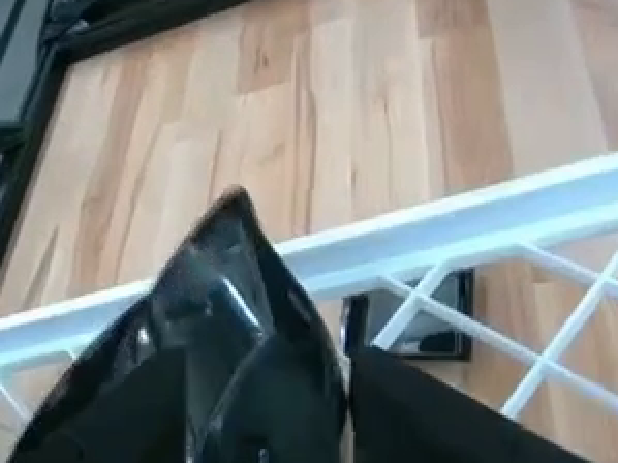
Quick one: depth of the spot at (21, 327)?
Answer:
22 cm
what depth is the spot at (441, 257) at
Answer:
19 cm
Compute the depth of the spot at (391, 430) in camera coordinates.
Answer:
9 cm
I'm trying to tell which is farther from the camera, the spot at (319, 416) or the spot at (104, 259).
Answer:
The spot at (104, 259)
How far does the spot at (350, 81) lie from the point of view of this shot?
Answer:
46 cm
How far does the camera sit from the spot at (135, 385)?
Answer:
8 cm
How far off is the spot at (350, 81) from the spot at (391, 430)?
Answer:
39 cm
